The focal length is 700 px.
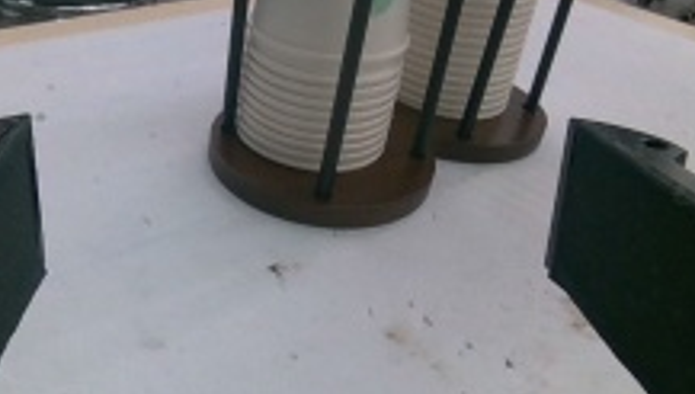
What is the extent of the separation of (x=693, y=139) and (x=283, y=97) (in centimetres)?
27.1

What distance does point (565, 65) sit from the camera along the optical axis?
1.686 feet

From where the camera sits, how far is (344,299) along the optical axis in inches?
10.40

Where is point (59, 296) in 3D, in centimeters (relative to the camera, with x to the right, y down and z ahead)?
(-10.2, 3.5, 23.5)

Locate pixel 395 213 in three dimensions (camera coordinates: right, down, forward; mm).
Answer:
(19, 7, 311)

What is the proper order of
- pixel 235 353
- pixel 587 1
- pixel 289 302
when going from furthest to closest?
pixel 587 1
pixel 289 302
pixel 235 353

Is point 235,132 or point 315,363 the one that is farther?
point 235,132

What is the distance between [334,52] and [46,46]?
0.705ft

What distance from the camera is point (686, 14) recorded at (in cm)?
310.0

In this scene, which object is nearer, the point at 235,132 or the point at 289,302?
the point at 289,302

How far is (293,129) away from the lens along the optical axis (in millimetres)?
301

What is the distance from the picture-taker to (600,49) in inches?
21.97

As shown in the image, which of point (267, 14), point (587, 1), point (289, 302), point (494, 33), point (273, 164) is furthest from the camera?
point (587, 1)

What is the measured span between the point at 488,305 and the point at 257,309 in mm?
89

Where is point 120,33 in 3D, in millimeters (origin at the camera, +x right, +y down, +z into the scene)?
(-149, -107, 432)

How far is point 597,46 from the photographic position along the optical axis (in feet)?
1.844

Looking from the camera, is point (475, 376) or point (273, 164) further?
point (273, 164)

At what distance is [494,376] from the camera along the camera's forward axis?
0.814ft

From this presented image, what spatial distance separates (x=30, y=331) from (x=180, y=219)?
3.22 inches

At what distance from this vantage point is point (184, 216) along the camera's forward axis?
0.943ft

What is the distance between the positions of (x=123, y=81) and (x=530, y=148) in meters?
0.225

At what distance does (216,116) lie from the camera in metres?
0.338

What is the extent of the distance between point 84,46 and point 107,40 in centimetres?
1.9
